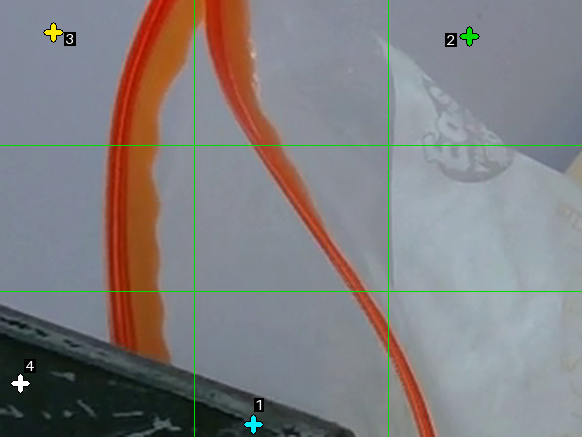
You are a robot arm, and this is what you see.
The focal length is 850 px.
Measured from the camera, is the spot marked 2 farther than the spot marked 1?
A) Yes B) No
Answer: A) Yes
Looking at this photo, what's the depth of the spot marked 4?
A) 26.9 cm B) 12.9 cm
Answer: B) 12.9 cm
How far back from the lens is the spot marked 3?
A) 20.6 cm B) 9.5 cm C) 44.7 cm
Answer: C) 44.7 cm
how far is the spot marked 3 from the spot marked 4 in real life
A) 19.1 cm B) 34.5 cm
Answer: B) 34.5 cm
